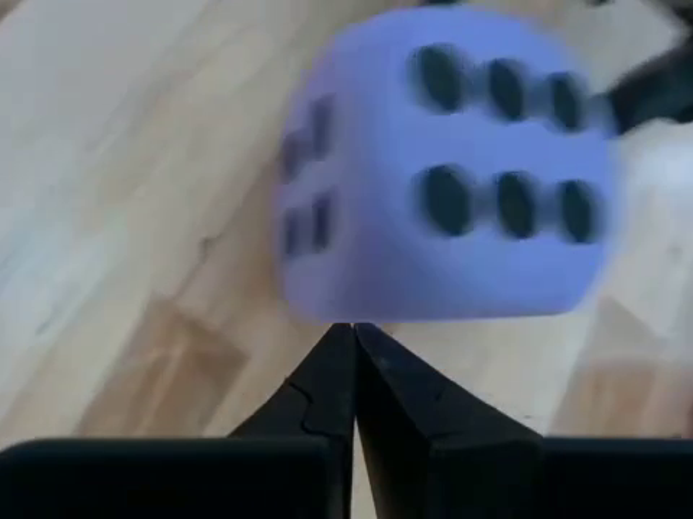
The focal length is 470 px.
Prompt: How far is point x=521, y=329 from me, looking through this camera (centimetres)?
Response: roughly 21.1 cm

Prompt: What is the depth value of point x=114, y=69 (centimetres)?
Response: roughly 15.8 cm

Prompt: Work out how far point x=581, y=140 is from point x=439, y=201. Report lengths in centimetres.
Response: roughly 4.8 cm

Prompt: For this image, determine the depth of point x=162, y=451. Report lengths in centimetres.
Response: roughly 3.4 cm

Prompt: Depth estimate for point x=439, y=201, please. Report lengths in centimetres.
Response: roughly 10.3 cm

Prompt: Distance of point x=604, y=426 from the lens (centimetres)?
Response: roughly 22.2 cm

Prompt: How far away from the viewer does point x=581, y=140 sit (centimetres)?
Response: roughly 12.3 cm

